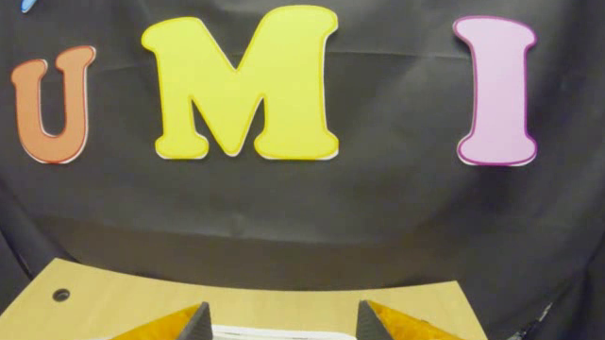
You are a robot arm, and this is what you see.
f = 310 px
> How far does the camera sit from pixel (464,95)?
446 millimetres.
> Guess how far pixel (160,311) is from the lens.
556 millimetres.
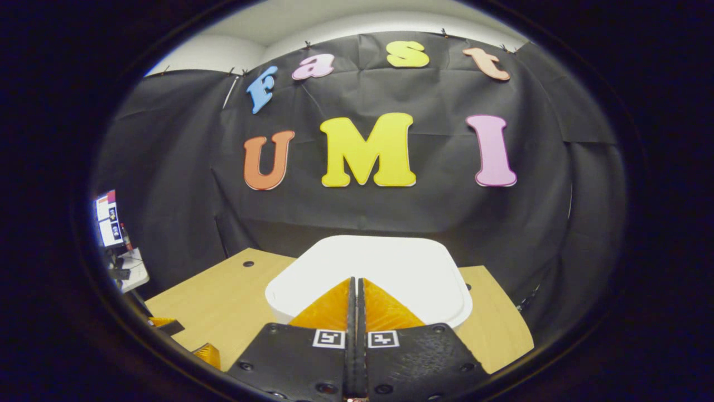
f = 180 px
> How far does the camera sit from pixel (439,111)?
511 millimetres.
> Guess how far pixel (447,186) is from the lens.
546 millimetres.
